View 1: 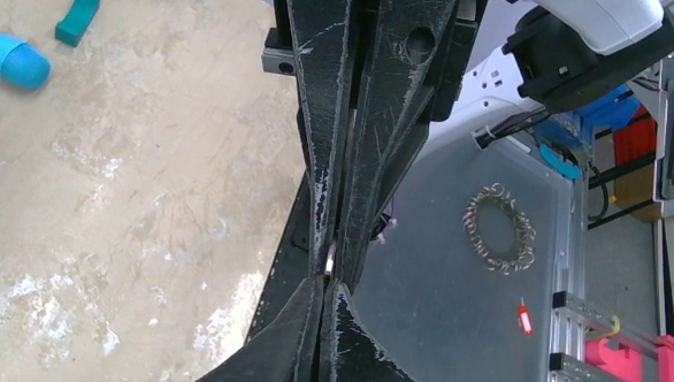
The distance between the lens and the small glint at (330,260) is 152 millimetres.
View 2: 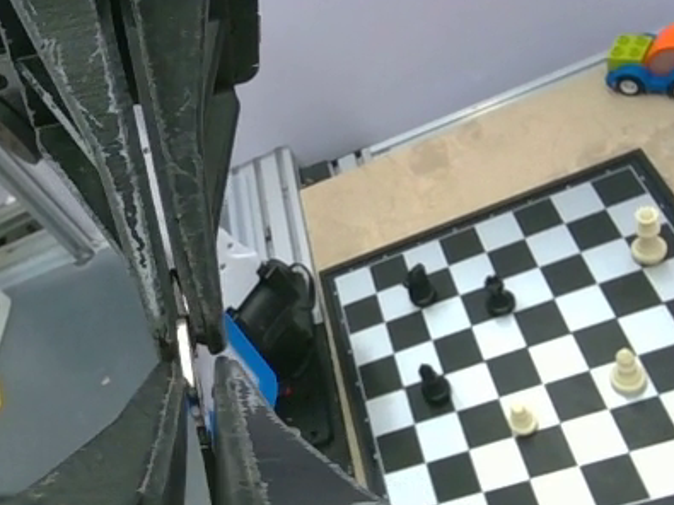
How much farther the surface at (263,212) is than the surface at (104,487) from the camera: 802 millimetres.
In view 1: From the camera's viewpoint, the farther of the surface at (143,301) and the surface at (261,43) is the surface at (261,43).
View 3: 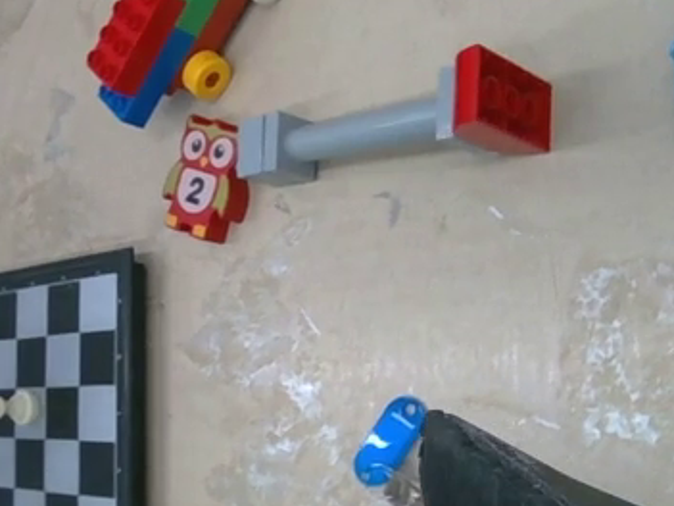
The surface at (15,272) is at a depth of 584 millimetres.
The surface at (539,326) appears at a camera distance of 395 millimetres.
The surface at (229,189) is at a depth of 485 millimetres.
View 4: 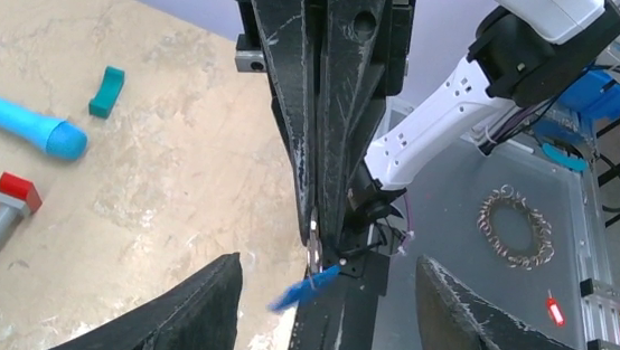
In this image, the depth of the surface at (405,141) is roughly 584 millimetres.
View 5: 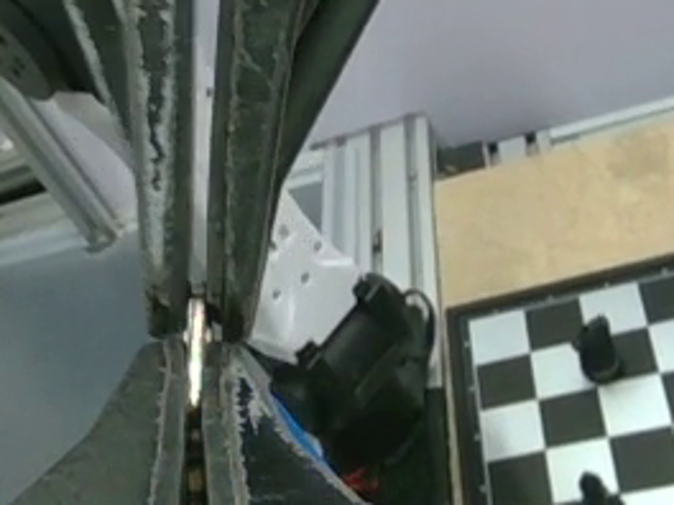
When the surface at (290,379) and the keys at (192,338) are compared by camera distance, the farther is the surface at (290,379).
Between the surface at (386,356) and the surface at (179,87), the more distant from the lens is the surface at (386,356).
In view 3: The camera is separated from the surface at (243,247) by 495 millimetres.
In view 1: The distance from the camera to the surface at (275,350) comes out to 89 millimetres.
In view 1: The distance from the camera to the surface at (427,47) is 138 millimetres.
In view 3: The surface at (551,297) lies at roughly 395 millimetres from the camera.
